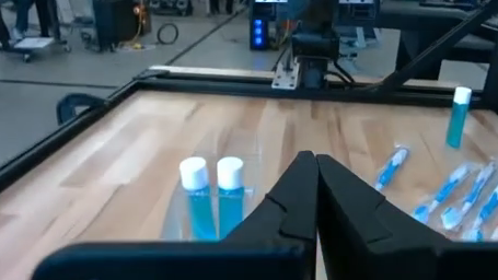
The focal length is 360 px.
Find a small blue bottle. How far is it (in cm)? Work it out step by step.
Position in the image: (462, 92)
Endpoints: (452, 146), (464, 87)
Size in pixels = sqrt((464 - 452)^2 + (146 - 87)^2) = 60 px
Actual size: about 8.9 cm
Distance from the camera = focal length * actual size / size in pixels = 360 * 8.9 / 60 = 53.4 cm
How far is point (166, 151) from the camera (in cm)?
46.6
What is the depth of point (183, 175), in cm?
28.6
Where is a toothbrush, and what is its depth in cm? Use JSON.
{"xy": [458, 178], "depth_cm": 43.3}
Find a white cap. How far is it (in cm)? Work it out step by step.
Position in the image: (229, 167)
Endpoints: (230, 156), (230, 189)
Size in pixels = 189 - 156 = 33 px
Actual size: about 2.7 cm
Distance from the camera = focal length * actual size / size in pixels = 360 * 2.7 / 33 = 29.5 cm
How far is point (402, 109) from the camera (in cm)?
65.7
